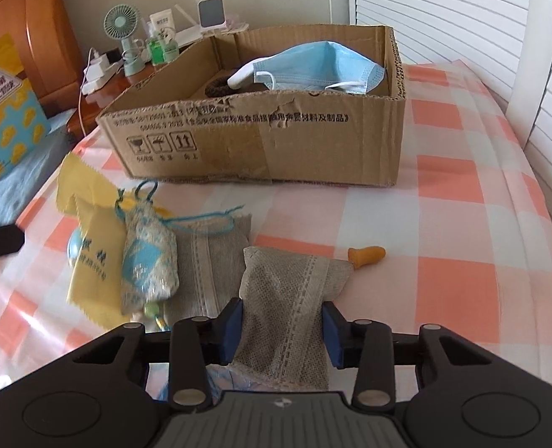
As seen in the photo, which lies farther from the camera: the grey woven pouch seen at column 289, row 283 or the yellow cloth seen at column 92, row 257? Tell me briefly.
The yellow cloth is further.

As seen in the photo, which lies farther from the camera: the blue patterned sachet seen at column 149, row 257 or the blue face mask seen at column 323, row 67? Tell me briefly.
The blue face mask is further.

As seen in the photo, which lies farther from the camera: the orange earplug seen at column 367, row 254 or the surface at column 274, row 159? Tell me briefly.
The surface at column 274, row 159 is further.

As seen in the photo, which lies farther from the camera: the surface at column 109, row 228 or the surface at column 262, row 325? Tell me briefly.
The surface at column 109, row 228 is further.

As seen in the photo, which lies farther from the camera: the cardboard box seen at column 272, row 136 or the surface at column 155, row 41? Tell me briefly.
The surface at column 155, row 41 is further.

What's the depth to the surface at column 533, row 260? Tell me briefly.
Around 6.5 inches.

